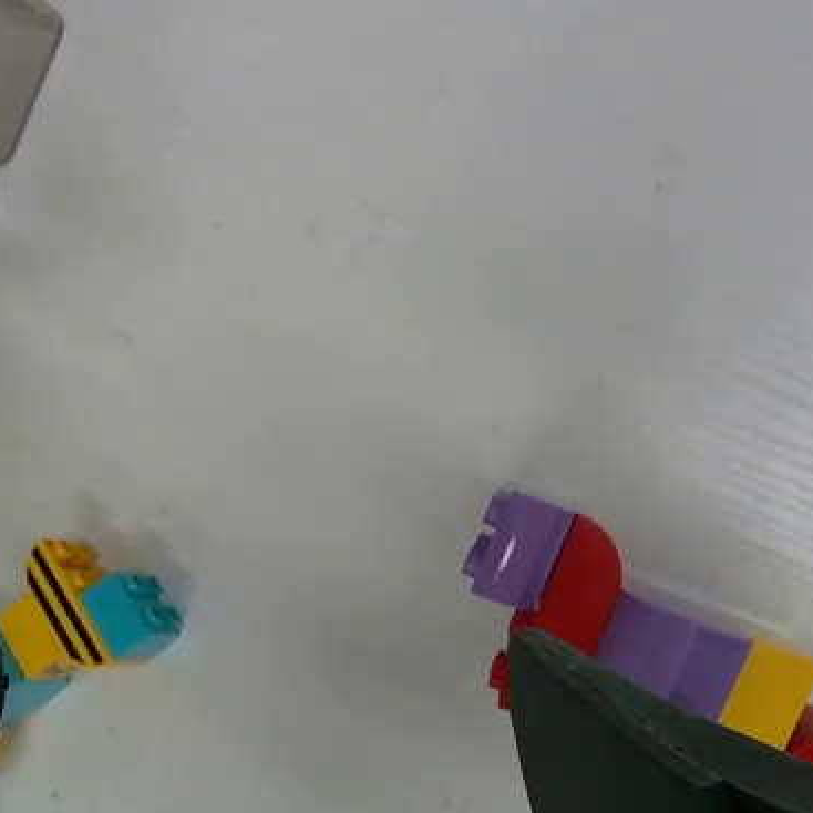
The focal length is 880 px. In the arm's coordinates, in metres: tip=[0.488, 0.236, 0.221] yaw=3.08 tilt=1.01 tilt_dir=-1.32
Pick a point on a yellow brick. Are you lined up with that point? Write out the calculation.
Yellow brick: at (778, 676)
Spot straight below the gripper: (498, 621)
Error right in the image ≈ 0.087 m
Error up in the image ≈ -0.015 m
Image right, in the arm's axes = (cos(yaw), sin(yaw)) = (cos(3.08), sin(3.08)) = (-0.998, 0.062)
Image up, in the arm's axes = (-sin(yaw), cos(yaw)) = (-0.062, -0.998)
Move = error right × image right + error up × image up = 0.087 × (-0.998, 0.062) + (-0.015) × (-0.062, -0.998) = (-0.086, 0.020) m
New position = tip + move = (0.488, 0.236) + (-0.086, 0.020) = (0.402, 0.256) m
Length of the move = √((-0.086)² + 0.020²) = 0.088 m
Lined up (within 0.02 m)? 0.088 ≥ 0.02, so no
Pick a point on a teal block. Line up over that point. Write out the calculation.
Teal block: at (129, 608)
Spot straight below the gripper: (498, 621)
Error right in the image ≈ -0.142 m
Error up in the image ≈ 0.005 m
Image right, in the arm's axes = (cos(yaw), sin(yaw)) = (cos(3.08), sin(3.08)) = (-0.998, 0.062)
Image up, in the arm's axes = (-sin(yaw), cos(yaw)) = (-0.062, -0.998)
Move = error right × image right + error up × image up = -0.142 × (-0.998, 0.062) + 0.005 × (-0.062, -0.998) = (0.141, -0.014) m
New position = tip + move = (0.488, 0.236) + (0.141, -0.014) = (0.629, 0.222) m
Length of the move = √(0.141² + (-0.014)²) = 0.142 m
Lined up before the move (within 0.02 m)? 0.142 ≥ 0.02, so no
